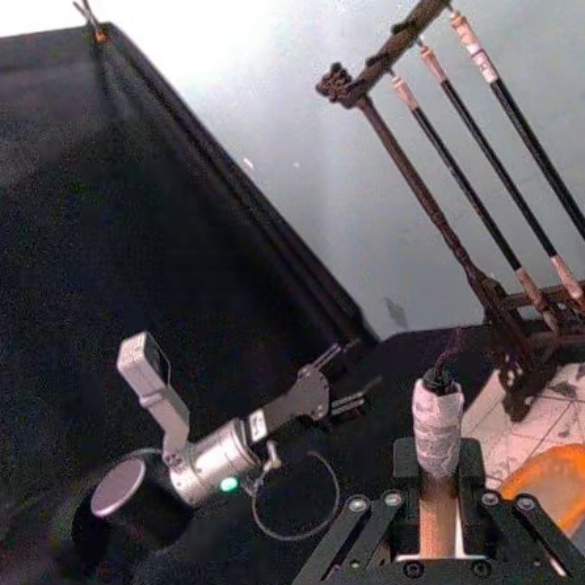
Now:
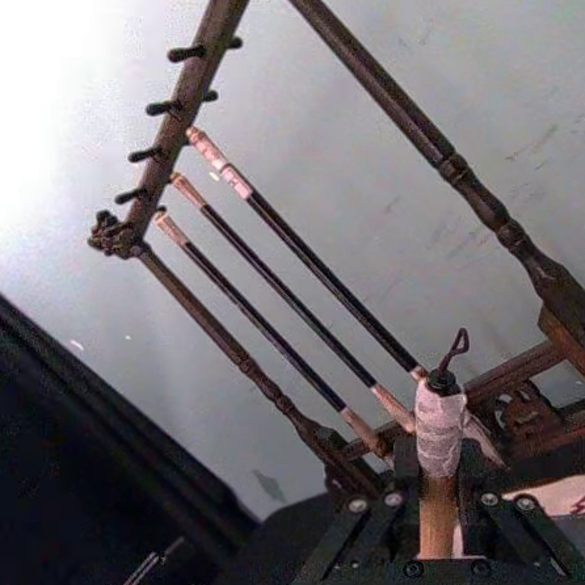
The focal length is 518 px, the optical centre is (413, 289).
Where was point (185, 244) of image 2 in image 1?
[415, 109]
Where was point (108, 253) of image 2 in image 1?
[332, 100]
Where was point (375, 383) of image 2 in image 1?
[556, 254]
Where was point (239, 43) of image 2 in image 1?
out of view
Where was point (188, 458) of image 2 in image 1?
[329, 277]
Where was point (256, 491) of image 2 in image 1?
[382, 315]
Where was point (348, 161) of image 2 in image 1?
[560, 44]
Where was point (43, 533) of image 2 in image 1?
[221, 312]
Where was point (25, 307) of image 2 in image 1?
[208, 123]
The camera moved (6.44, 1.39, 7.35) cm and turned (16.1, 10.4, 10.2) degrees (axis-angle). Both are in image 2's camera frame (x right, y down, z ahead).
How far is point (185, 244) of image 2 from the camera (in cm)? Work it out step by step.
Same point in image 1: (415, 109)
Lens distortion: small
Without the rotation = (415, 109) rotated by (-16.1, -10.4, -10.2) degrees = (304, 270)
Disparity in x = 304 - 185 = 119 px
Pixels from centre = 304 - 413 = -109 px
Depth = (focal length · move right - pixels from centre · move ahead) / disparity = (518 · 6.44 - (-109) · 7.35) / 119 = (3335.92 - (-801.15)) / 119 = 4137.07 / 119 = 34.8 cm
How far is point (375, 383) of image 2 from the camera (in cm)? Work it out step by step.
Same point in image 1: (556, 254)
Lens distortion: small
Without the rotation = (556, 254) rotated by (-16.1, -10.4, -10.2) degrees = (465, 383)
Disparity in x = 465 - 375 = 90 px
Pixels from centre = 465 - 413 = 52 px
Depth = (focal length · move right - pixels from centre · move ahead) / disparity = (518 · 6.44 - 52 · 7.35) / 90 = (3335.92 - 382.2) / 90 = 2953.72 / 90 = 32.8 cm
